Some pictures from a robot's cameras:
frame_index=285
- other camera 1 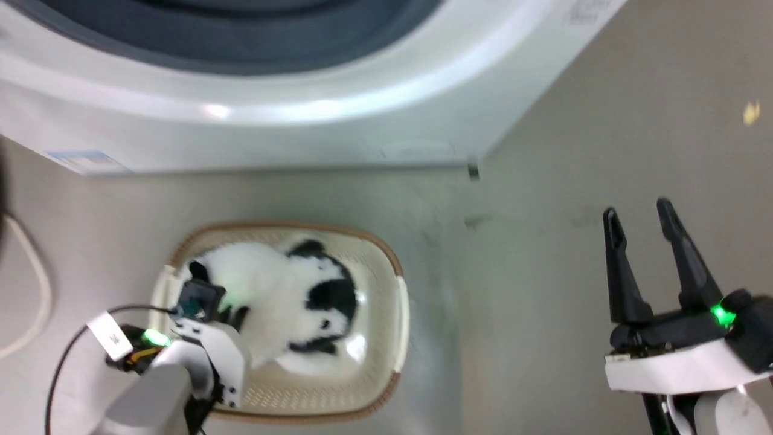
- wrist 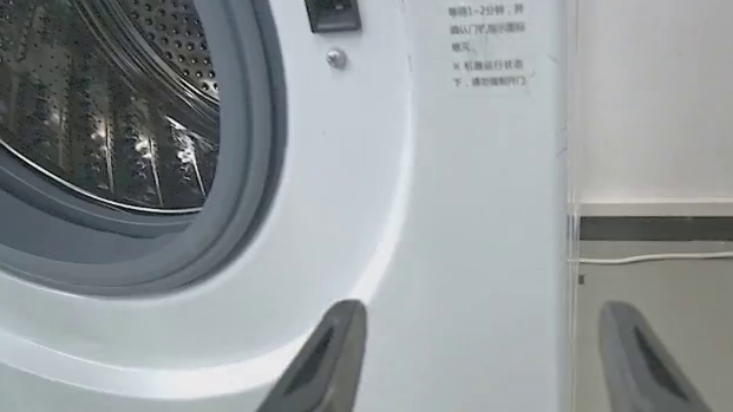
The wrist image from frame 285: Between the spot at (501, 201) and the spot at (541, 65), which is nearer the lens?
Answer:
The spot at (541, 65).
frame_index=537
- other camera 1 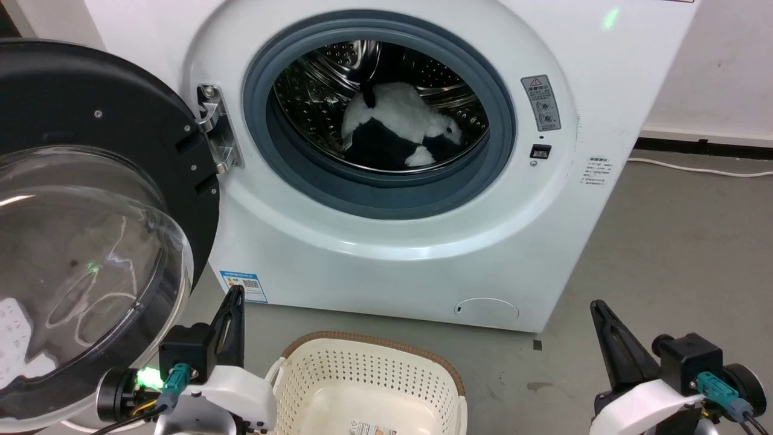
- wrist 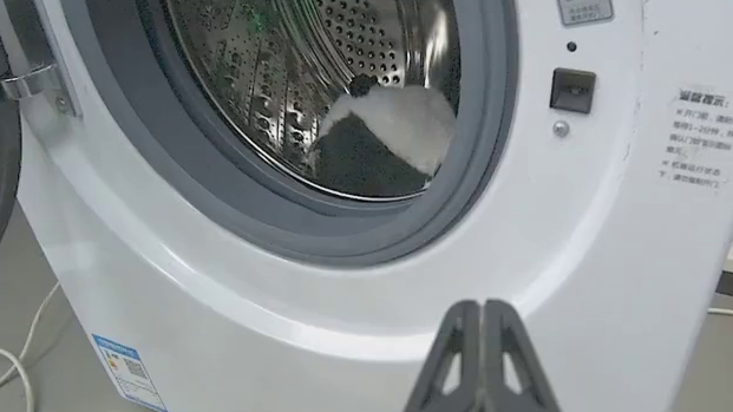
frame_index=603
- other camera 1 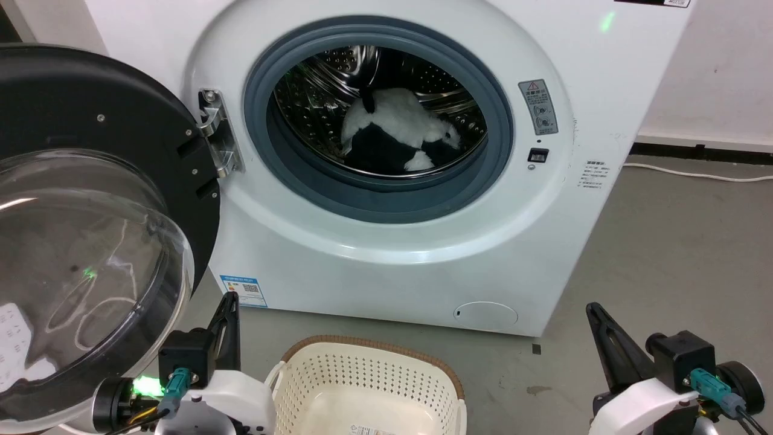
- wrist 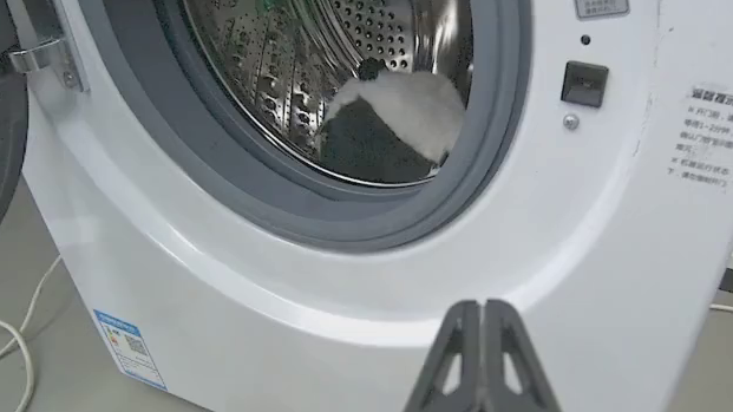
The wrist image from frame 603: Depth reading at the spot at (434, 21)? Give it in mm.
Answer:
712 millimetres.
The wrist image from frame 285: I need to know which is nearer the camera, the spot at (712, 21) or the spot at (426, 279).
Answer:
The spot at (426, 279).
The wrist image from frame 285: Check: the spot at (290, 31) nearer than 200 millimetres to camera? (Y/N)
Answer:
N.
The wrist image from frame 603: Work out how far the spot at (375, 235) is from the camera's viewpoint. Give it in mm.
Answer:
436 millimetres.
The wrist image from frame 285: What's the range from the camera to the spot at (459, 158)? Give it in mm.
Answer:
256 millimetres.
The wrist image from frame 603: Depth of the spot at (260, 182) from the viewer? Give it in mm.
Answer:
516 millimetres.
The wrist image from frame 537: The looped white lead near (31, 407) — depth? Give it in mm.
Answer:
791 millimetres.
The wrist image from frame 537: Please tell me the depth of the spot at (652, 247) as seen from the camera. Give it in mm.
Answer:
298 millimetres.
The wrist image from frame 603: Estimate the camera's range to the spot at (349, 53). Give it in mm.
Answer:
693 millimetres.
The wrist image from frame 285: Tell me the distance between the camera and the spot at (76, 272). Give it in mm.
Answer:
417 millimetres.
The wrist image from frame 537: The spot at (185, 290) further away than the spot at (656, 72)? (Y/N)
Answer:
Y.
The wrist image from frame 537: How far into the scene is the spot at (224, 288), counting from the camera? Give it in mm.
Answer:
550 millimetres.
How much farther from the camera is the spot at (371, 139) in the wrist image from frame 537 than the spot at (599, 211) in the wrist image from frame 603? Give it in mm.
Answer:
260 millimetres.
